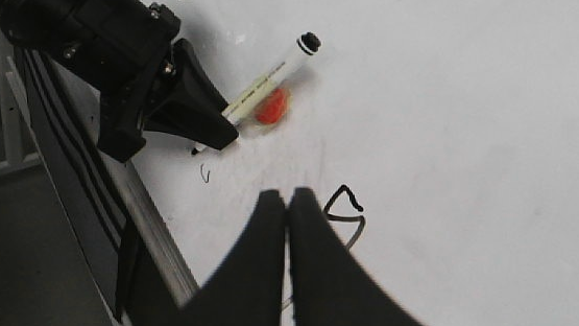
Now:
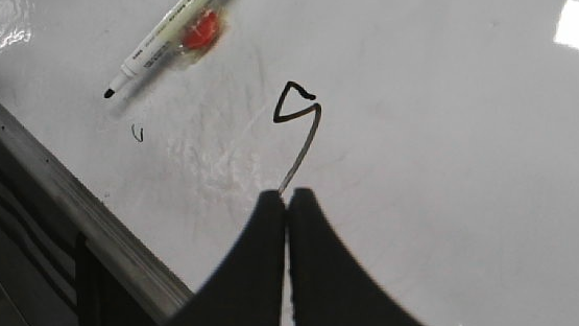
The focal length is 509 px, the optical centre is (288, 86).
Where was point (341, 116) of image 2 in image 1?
[380, 238]
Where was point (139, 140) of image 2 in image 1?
[205, 181]
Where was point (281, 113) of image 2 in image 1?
[330, 211]
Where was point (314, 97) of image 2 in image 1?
[361, 210]
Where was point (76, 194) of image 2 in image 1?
[145, 208]
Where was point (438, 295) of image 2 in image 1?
out of view
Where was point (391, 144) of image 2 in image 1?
[415, 283]
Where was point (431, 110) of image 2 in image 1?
[457, 268]
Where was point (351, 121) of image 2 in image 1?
[387, 246]
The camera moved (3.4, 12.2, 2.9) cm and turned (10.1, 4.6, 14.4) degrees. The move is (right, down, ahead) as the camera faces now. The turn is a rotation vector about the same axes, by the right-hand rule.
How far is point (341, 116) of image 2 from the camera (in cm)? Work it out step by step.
In image 1: (380, 238)
Lens distortion: small
With the camera's turn undone = (380, 238) rotated by (-10.1, -4.6, -14.4) degrees = (392, 313)
Parallax in y = 313 - 116 = 197 px
Pixels from centre = 313 - 86 = 227 px
Depth = (focal length · move down - pixels from centre · move ahead) / parallax = (509 · 12.2 - 227 · 2.9) / 197 = (6209.8 - 658.3) / 197 = 5551.5 / 197 = 28.2 cm
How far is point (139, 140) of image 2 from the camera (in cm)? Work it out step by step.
In image 1: (205, 181)
Lens distortion: small
With the camera's turn undone = (205, 181) rotated by (-10.1, -4.6, -14.4) degrees = (197, 304)
Parallax in y = 304 - 140 = 164 px
Pixels from centre = 304 - 86 = 218 px
Depth = (focal length · move down - pixels from centre · move ahead) / parallax = (509 · 12.2 - 218 · 2.9) / 164 = (6209.8 - 632.2) / 164 = 5577.6 / 164 = 34.0 cm
